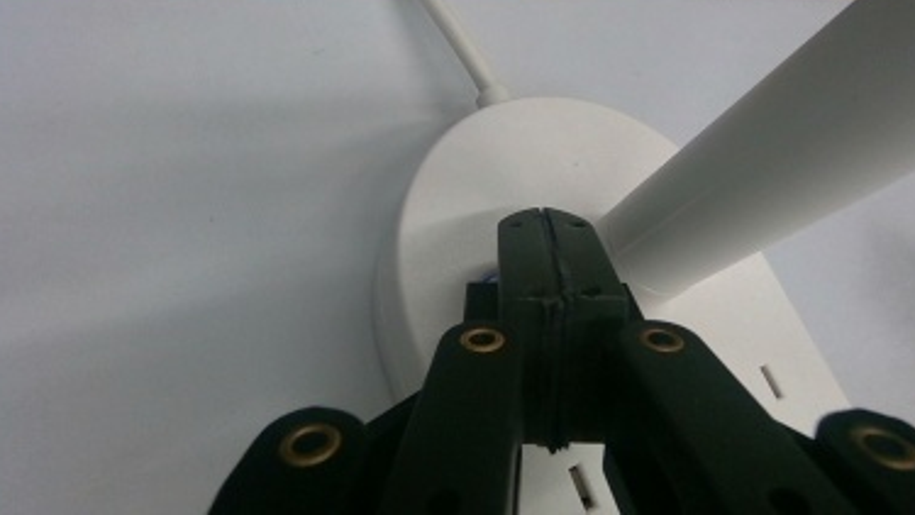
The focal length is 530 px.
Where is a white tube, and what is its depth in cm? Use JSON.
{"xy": [886, 93], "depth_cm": 6.0}
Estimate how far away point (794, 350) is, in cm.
13.0
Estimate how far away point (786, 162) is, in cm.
7.2
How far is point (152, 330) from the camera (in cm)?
11.3
